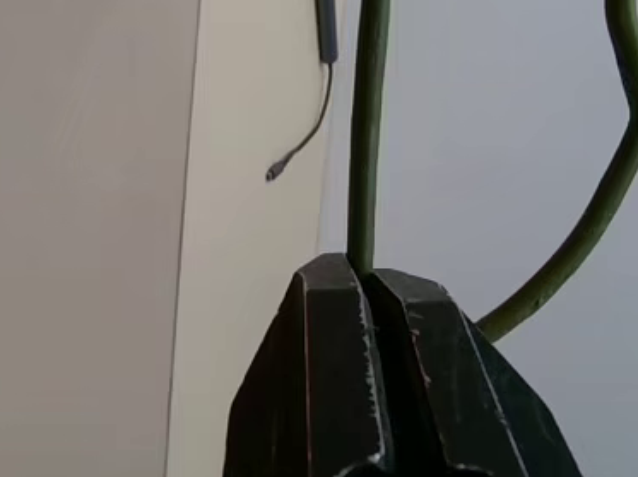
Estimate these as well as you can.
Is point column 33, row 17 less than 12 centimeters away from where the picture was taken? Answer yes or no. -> no
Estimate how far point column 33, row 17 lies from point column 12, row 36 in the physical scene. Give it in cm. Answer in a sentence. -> The real-world distance between point column 12, row 36 and point column 33, row 17 is approximately 1.3 centimeters.
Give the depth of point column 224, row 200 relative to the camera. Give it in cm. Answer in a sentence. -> From the look of it, point column 224, row 200 is 47.1 centimeters from the camera.
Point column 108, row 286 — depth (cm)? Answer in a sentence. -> Seen from the camera, point column 108, row 286 lies at a depth of 34.1 centimeters.
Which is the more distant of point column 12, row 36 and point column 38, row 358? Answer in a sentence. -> Seen from the camera, of point column 12, row 36 and point column 38, row 358 the further one is point column 38, row 358.
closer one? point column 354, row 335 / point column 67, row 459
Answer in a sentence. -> Of point column 354, row 335 and point column 67, row 459, the lower depth value goes to point column 354, row 335.
